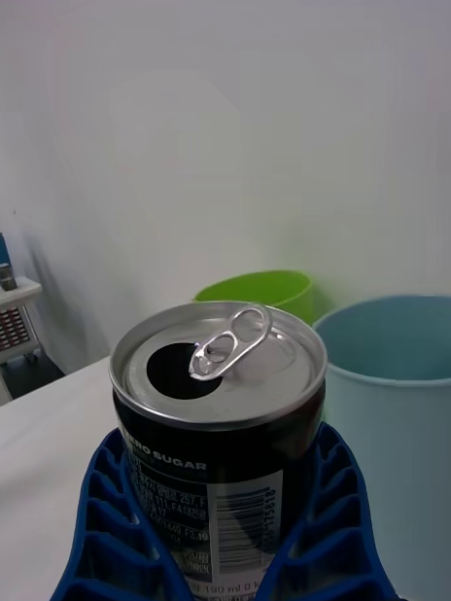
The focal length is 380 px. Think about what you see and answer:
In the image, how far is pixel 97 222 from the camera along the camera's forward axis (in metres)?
1.109

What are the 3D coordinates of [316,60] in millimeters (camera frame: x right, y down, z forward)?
(101, -267, 423)

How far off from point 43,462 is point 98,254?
72.8 centimetres

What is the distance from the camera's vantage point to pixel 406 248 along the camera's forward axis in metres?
0.424

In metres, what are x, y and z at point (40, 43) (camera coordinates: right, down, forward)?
(-0.486, -0.676, 0.987)

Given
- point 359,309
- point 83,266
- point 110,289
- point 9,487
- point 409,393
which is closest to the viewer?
point 409,393

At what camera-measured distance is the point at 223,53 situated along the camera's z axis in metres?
0.519

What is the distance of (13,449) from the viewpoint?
2.157ft

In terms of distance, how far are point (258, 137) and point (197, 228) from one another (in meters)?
0.233

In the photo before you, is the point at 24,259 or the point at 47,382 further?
the point at 47,382

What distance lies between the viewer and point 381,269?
457mm

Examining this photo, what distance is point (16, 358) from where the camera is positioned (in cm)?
294.6

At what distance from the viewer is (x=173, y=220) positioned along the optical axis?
776 mm

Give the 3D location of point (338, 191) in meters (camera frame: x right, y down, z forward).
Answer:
(0.136, -0.132, 0.462)

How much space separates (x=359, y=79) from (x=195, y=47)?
10.97 inches

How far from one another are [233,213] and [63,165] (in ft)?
2.614

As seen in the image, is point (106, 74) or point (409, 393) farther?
point (106, 74)

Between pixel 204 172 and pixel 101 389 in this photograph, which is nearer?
pixel 204 172

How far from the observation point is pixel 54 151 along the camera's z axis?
3.896ft

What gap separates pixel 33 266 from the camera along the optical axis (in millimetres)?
2072

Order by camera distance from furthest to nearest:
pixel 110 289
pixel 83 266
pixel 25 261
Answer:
pixel 25 261, pixel 83 266, pixel 110 289

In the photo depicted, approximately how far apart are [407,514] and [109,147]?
884 millimetres

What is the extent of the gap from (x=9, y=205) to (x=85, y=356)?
90.3cm
